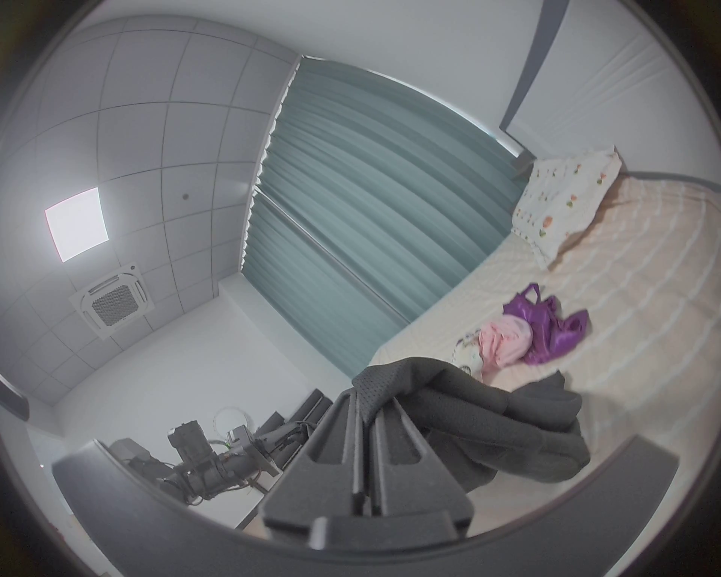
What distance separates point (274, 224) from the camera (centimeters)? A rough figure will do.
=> roughly 231cm
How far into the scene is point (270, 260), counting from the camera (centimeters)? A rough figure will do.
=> roughly 265cm
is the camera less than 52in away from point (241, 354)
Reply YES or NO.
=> NO
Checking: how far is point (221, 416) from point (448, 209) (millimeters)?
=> roughly 3547mm
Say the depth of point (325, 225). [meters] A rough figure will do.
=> roughly 1.97m
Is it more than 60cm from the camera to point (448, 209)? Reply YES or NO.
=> YES
